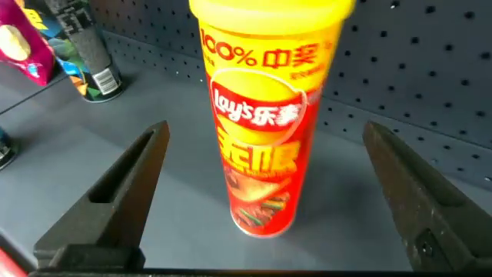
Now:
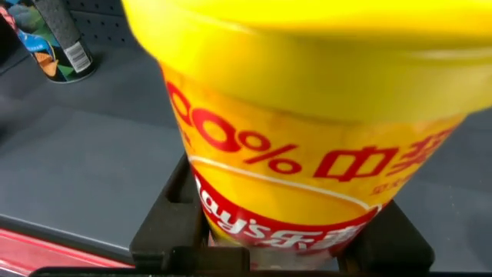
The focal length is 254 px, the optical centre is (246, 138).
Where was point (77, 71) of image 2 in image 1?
[103, 93]
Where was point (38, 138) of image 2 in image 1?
[51, 154]
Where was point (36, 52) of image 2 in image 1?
[70, 75]
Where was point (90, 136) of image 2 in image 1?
[90, 161]
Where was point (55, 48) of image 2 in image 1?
[85, 73]
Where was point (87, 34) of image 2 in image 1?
[127, 55]
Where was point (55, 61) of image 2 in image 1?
[85, 84]
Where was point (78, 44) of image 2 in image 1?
[107, 70]
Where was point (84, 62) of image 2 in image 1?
[112, 86]
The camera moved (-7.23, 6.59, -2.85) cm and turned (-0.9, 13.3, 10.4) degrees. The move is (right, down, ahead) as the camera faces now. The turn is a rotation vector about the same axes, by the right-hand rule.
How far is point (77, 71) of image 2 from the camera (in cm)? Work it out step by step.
Same point in image 1: (103, 93)
Lens distortion: small
With the camera's turn undone = (103, 93) rotated by (0.9, -13.3, -10.4) degrees = (4, 118)
Disparity in x = 4 - 77 = -73 px
Pixels from centre = 4 - 246 = -242 px
Depth = (focal length * move right - pixels from centre * move ahead) / disparity = (254 * (-7.23) - (-242) * (-2.85)) / (-73) = (-1836.42 - 689.7) / (-73) = -2526.12 / (-73) = 34.6 cm
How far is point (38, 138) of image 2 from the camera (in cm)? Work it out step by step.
Same point in image 1: (51, 154)
Lens distortion: small
With the camera's turn undone = (51, 154) rotated by (0.9, -13.3, -10.4) degrees = (-56, 203)
Disparity in x = -56 - 38 = -94 px
Pixels from centre = -56 - 246 = -302 px
Depth = (focal length * move right - pixels from centre * move ahead) / disparity = (254 * (-7.23) - (-302) * (-2.85)) / (-94) = (-1836.42 - 860.7) / (-94) = -2697.12 / (-94) = 28.7 cm
